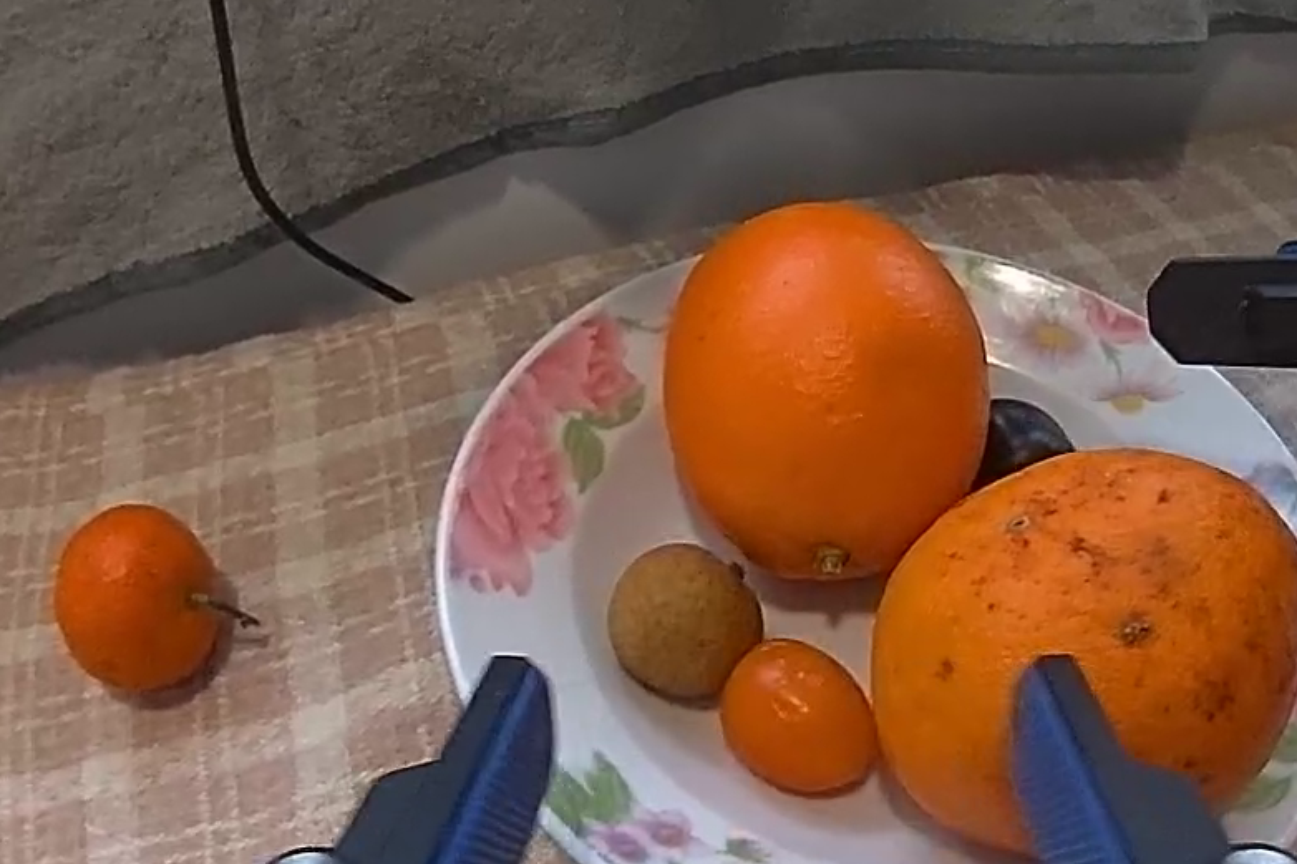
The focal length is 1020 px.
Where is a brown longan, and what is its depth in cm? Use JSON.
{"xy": [684, 619], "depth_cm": 17.4}
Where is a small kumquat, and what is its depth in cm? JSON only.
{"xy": [800, 718], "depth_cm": 16.8}
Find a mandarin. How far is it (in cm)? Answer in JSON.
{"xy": [136, 594], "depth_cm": 16.4}
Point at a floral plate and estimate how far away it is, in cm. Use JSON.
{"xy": [539, 541], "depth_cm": 19.0}
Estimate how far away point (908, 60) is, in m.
0.31
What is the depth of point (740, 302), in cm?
18.5
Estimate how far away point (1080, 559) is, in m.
0.14
